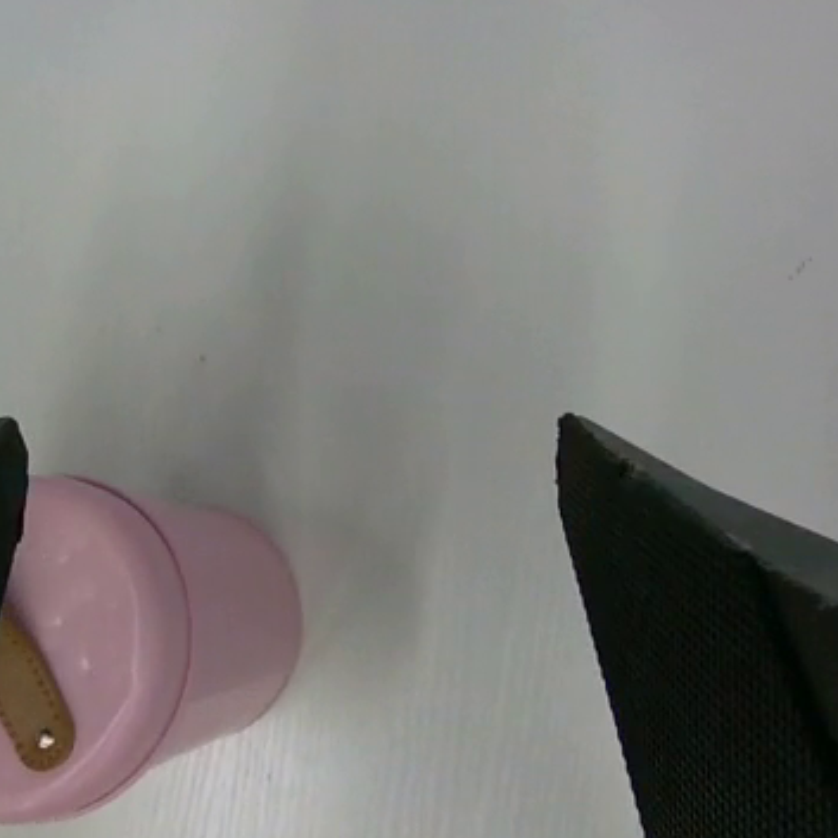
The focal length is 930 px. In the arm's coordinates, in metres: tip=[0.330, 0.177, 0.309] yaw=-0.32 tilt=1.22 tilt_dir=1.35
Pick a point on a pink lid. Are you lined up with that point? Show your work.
Pink lid: at (98, 592)
Where the gripper would land, going straight down: (473, 564)
Error right in the picture ≈ -0.098 m
Error up in the picture ≈ -0.017 m
Picture right, in the arm's axes = (cos(yaw), sin(yaw)) = (cos(-0.32), sin(-0.32)) = (0.949, -0.315)
Picture up, in the arm's axes = (-sin(yaw), cos(yaw)) = (0.315, 0.949)
Move = error right × picture right + error up × picture up = -0.098 × (0.949, -0.315) + (-0.017) × (0.315, 0.949) = (-0.098, 0.015) m
Target = tip + move = (0.330, 0.177) + (-0.098, 0.015) = (0.232, 0.192) m
Length of the move = √((-0.098)² + 0.015²) = 0.099 m
Lined up (within 0.02 m)? 0.099 ≥ 0.02, so no
